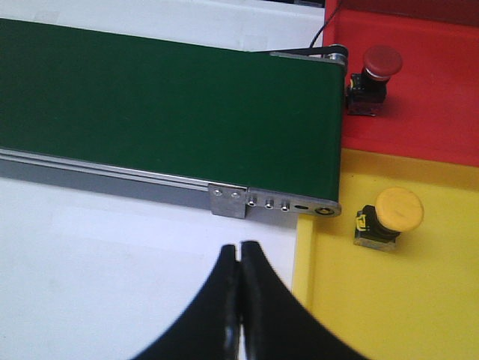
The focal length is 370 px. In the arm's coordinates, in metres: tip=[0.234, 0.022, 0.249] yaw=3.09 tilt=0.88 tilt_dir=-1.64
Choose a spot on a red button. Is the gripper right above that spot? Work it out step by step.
Red button: at (383, 61)
Spot straight below the gripper: (243, 343)
Gap right in the picture: about 0.142 m
Gap up in the picture: about 0.240 m
Picture right, in the arm's axes = (cos(yaw), sin(yaw)) = (cos(3.09), sin(3.09)) = (-0.999, 0.052)
Picture up, in the arm's axes = (-sin(yaw), cos(yaw)) = (-0.052, -0.999)
Move = gap right * picture right + gap up * picture up = 0.142 * (-0.999, 0.052) + 0.240 * (-0.052, -0.999) = (-0.154, -0.232) m
Target = tip + move = (0.234, 0.022) + (-0.154, -0.232) = (0.080, -0.210) m
Distance to move = sqrt((-0.154)^2 + (-0.232)^2) = 0.278 m
Lined up (within 0.02 m)? 0.278 >= 0.02, so no
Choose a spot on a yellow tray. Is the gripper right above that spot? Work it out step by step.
Yellow tray: at (405, 303)
Spot straight below the gripper: (243, 343)
Gap right in the picture: about 0.146 m
Gap up in the picture: about 0.031 m
Picture right, in the arm's axes = (cos(yaw), sin(yaw)) = (cos(3.09), sin(3.09)) = (-0.999, 0.052)
Picture up, in the arm's axes = (-sin(yaw), cos(yaw)) = (-0.052, -0.999)
Move = gap right * picture right + gap up * picture up = 0.146 * (-0.999, 0.052) + 0.031 * (-0.052, -0.999) = (-0.147, -0.023) m
Target = tip + move = (0.234, 0.022) + (-0.147, -0.023) = (0.087, -0.001) m
Distance to move = sqrt((-0.147)^2 + (-0.023)^2) = 0.149 m
Lined up (within 0.02 m)? 0.149 >= 0.02, so no
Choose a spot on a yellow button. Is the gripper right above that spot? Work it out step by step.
Yellow button: at (400, 210)
Spot straight below the gripper: (243, 343)
Gap right in the picture: about 0.127 m
Gap up in the picture: about 0.088 m
Picture right, in the arm's axes = (cos(yaw), sin(yaw)) = (cos(3.09), sin(3.09)) = (-0.999, 0.052)
Picture up, in the arm's axes = (-sin(yaw), cos(yaw)) = (-0.052, -0.999)
Move = gap right * picture right + gap up * picture up = 0.127 * (-0.999, 0.052) + 0.088 * (-0.052, -0.999) = (-0.131, -0.081) m
Target = tip + move = (0.234, 0.022) + (-0.131, -0.081) = (0.103, -0.059) m
Distance to move = sqrt((-0.131)^2 + (-0.081)^2) = 0.154 m
Lined up (within 0.02 m)? 0.154 >= 0.02, so no
